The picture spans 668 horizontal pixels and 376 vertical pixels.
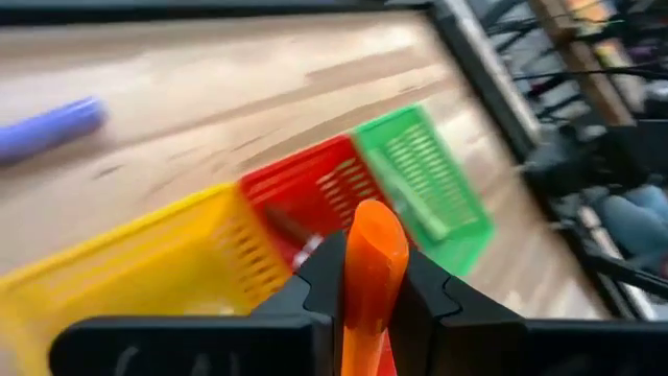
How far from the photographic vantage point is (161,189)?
0.227 m

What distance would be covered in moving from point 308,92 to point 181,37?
121 mm

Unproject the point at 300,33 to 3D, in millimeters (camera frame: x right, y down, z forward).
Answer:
(-39, -169, 363)

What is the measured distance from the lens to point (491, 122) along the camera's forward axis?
554mm

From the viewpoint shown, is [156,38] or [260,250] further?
[156,38]

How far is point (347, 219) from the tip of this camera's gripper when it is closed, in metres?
0.188

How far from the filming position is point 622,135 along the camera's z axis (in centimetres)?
46.0

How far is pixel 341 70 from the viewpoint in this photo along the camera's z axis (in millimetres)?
382

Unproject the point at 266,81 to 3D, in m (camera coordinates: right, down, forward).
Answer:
(-0.065, -0.101, 0.313)

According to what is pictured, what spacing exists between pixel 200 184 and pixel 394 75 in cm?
29.9

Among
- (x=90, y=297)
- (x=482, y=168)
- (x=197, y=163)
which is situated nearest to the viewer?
(x=90, y=297)

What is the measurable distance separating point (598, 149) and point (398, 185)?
14.25 inches

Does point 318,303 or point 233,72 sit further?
point 233,72

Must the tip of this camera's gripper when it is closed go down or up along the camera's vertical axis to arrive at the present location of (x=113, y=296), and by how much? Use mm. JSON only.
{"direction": "down", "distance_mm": 40}

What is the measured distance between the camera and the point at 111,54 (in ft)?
0.785

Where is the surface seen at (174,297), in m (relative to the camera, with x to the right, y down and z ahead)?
(-0.098, 0.064, 0.204)

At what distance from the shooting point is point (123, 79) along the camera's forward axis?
0.238 m

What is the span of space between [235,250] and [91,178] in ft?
0.322

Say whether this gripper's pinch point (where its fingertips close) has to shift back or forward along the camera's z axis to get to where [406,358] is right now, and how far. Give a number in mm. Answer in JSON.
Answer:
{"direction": "back", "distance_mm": 32}

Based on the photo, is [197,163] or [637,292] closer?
[197,163]

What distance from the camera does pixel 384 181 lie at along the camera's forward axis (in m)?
0.333

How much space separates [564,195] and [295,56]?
1.557 ft

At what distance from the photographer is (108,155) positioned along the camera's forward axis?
0.216 meters

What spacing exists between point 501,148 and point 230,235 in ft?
1.575

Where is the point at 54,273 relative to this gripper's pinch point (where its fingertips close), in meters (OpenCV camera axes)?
(-0.130, 0.016, 0.032)

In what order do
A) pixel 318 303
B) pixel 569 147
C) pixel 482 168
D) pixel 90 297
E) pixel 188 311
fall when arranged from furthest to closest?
pixel 569 147 > pixel 482 168 > pixel 188 311 > pixel 90 297 > pixel 318 303

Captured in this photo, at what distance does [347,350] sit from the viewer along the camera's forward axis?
0.088 meters
